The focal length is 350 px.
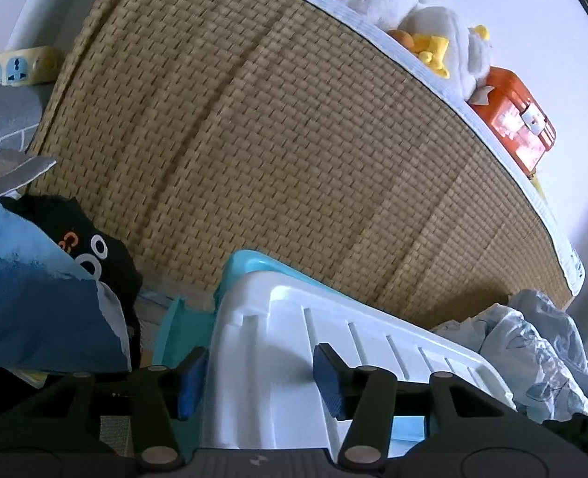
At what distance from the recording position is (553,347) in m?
0.41

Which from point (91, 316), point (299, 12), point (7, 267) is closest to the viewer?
point (7, 267)

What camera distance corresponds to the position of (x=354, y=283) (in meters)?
0.49

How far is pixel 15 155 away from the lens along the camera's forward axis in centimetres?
23.4

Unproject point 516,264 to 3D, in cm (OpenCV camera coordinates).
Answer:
(44.2, 4.0, 58.7)

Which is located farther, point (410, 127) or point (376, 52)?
point (410, 127)

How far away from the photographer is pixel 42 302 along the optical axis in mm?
214

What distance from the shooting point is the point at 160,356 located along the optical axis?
18.0 cm

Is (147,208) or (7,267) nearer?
(7,267)

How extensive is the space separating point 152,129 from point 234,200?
130mm

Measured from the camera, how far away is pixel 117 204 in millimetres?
377

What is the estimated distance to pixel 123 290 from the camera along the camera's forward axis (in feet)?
1.05

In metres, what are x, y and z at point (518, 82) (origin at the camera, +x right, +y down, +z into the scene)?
(0.393, -0.277, 0.465)

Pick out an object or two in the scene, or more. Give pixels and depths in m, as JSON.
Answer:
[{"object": "orange case", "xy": [518, 116], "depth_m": 0.493}, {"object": "tan woven mat", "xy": [266, 144], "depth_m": 0.398}, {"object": "power strip", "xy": [10, 67], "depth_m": 0.290}, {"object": "white ribbed lid", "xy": [313, 321], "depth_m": 0.196}, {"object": "teal storage box", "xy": [183, 335], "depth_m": 0.207}]

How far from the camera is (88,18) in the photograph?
286 mm

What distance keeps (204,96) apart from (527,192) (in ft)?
1.77

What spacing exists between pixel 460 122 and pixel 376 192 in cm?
17.0

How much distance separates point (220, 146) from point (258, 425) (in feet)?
1.08
